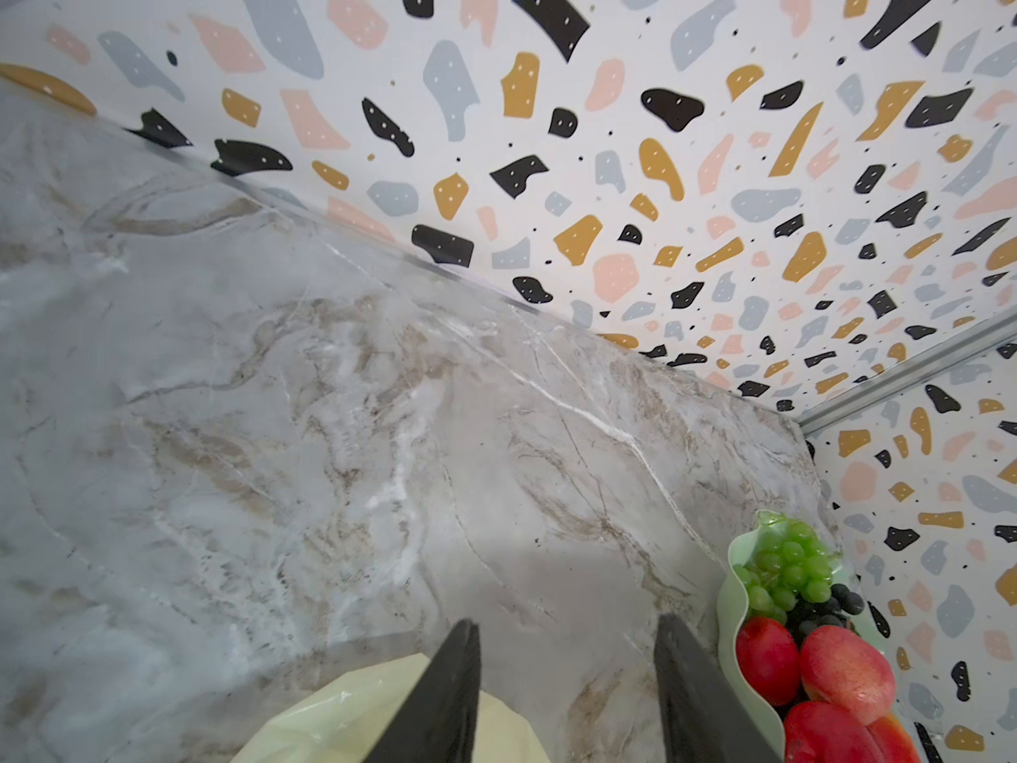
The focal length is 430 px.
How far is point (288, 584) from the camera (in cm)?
22.4
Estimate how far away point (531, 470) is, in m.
0.348
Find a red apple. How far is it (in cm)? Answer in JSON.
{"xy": [768, 655], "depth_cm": 33.8}
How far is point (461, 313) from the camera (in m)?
0.379
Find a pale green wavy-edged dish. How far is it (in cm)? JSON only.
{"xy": [734, 599], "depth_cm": 34.7}
